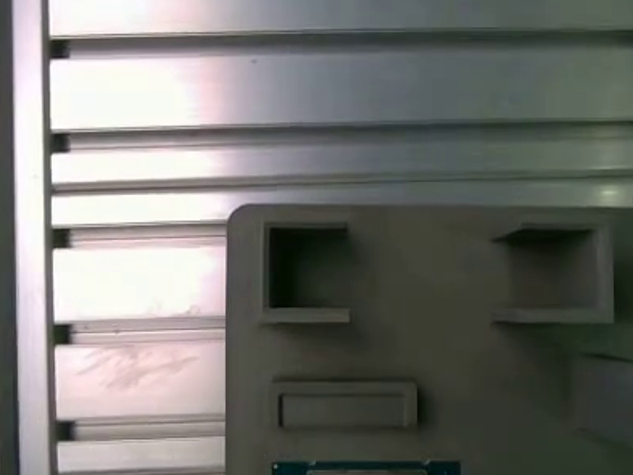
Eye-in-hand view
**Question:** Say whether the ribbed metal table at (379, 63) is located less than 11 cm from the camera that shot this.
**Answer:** no

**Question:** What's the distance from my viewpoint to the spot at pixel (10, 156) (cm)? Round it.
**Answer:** 27 cm

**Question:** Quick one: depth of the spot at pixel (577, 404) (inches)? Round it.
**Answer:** 10 in

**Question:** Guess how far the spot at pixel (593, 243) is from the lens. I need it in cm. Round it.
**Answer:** 23 cm

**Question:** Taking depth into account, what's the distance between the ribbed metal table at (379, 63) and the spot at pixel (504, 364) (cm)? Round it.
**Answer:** 14 cm

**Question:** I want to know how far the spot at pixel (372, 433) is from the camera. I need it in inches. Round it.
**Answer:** 10 in

